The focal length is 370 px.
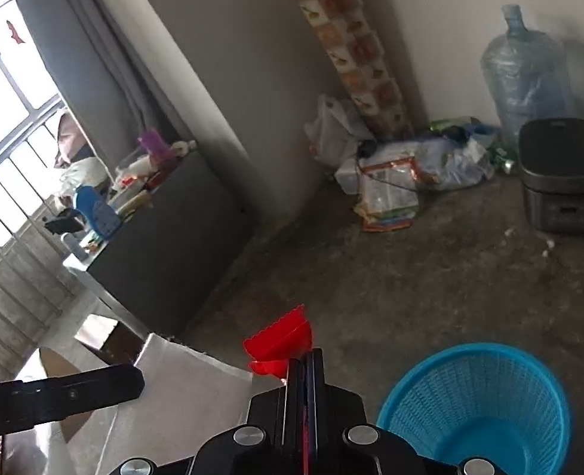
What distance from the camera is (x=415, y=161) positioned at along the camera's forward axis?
107.5 cm

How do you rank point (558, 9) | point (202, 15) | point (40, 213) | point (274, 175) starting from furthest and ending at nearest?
point (40, 213)
point (274, 175)
point (202, 15)
point (558, 9)

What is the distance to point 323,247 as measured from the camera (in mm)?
1133

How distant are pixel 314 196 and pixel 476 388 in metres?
1.026

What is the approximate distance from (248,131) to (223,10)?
45.5cm

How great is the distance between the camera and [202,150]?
1.402m

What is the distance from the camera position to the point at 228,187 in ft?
4.734

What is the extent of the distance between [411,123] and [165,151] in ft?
3.046

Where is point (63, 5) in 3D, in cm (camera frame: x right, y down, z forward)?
(-87.5, -91.0, 98.6)

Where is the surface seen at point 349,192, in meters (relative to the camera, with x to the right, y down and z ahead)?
(0.200, -0.158, 1.268)

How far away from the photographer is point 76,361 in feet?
4.752

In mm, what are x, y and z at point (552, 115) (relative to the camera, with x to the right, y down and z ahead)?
(714, -363, 796)

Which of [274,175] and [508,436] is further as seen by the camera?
[274,175]

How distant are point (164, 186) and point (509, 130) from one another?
1.092 m

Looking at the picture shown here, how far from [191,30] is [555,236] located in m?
1.208

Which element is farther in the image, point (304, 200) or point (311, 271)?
point (304, 200)

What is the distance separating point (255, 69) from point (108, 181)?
0.809 m

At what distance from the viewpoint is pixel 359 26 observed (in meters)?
1.096

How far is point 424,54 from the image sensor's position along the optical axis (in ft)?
3.836

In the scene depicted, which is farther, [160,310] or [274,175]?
[274,175]

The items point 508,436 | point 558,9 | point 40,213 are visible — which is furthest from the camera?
point 40,213

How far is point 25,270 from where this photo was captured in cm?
189.0

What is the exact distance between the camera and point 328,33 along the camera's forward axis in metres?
1.105
